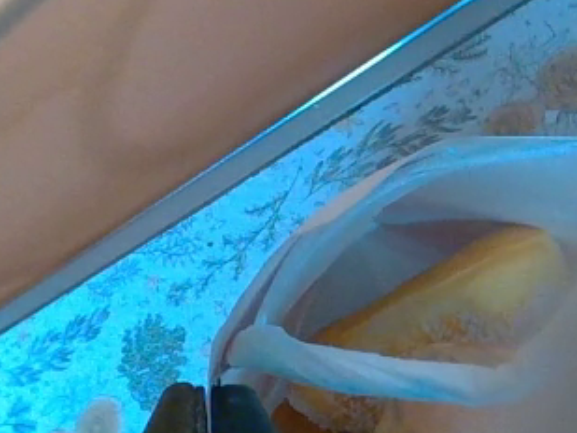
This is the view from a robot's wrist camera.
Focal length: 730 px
**Question:** Compute the depth of the spot at <81, 333> in camera coordinates.
(A) 0.320 m
(B) 0.519 m
**Answer:** (B)

**Question:** Between the spot at <111, 377> and the spot at <12, 62>, which is at greater depth?
(A) the spot at <12, 62>
(B) the spot at <111, 377>
**Answer:** (B)

**Question:** I'd like the distance from the camera to the spot at <346, 77>.
(A) 0.491 m
(B) 0.932 m
**Answer:** (A)

**Question:** How far apart are the spot at <111, 377> and the spot at <243, 25> in real space, point to point?
(A) 0.250 m
(B) 0.126 m
(C) 0.177 m
**Answer:** (A)

**Question:** In this image, is the spot at <159, 364> over 0.2 m away from the camera?
(A) No
(B) Yes
**Answer:** (B)

**Question:** Let me check the distance from the spot at <81, 333> to the spot at <12, 62>.
(A) 0.738 m
(B) 0.481 m
(C) 0.313 m
(D) 0.204 m
**Answer:** (D)

**Question:** How far does the spot at <286, 58> lie from the point of view of this shot?
(A) 0.479 m
(B) 0.161 m
(C) 0.278 m
**Answer:** (A)

